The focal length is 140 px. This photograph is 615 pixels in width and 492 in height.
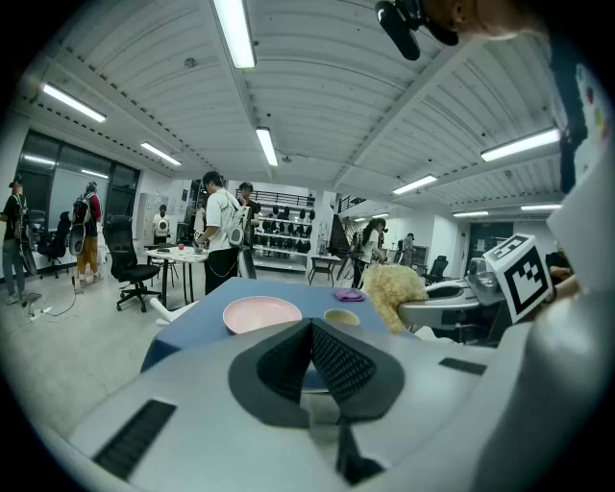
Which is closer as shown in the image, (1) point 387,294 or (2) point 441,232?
(1) point 387,294

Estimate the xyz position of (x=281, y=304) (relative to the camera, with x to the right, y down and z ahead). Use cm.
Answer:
(-9.8, 22.4, 52.5)

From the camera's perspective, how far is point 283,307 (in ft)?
1.68

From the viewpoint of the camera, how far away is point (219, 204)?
1.13 metres

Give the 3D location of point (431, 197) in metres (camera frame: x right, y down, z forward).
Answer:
(3.453, -1.328, 3.146)

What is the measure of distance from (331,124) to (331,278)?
3.23 metres

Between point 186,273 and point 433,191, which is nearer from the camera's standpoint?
point 186,273

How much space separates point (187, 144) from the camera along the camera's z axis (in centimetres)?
225.7

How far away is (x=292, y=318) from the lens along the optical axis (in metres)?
0.45

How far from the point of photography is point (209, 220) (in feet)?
3.56

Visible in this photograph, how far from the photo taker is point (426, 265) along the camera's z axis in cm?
362.7

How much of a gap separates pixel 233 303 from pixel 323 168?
11.880ft

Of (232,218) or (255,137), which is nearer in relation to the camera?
(232,218)

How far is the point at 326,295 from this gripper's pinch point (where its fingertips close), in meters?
0.66

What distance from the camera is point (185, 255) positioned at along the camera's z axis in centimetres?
124.2

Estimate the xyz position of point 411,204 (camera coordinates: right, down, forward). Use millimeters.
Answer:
(3479, -1372, 4084)

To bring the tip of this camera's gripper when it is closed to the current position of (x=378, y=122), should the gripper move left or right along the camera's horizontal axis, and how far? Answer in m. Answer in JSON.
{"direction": "right", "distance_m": 1.013}

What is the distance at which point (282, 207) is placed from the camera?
3657 mm

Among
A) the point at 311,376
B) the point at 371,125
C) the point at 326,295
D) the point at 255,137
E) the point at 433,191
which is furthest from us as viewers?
the point at 433,191

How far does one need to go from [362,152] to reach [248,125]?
1.93m

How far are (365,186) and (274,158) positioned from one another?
269.8 cm

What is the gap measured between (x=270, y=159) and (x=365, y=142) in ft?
5.80

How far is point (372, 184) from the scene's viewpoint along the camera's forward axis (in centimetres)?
362.0

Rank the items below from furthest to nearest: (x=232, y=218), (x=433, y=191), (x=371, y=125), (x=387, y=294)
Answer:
(x=433, y=191) > (x=371, y=125) > (x=232, y=218) > (x=387, y=294)

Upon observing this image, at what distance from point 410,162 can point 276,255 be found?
4.04 metres

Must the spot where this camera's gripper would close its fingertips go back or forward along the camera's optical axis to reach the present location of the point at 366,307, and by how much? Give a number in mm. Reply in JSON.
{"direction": "forward", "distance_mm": 508}

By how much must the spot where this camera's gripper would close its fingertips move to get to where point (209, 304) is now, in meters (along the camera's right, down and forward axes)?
(-0.372, 0.166, 0.348)
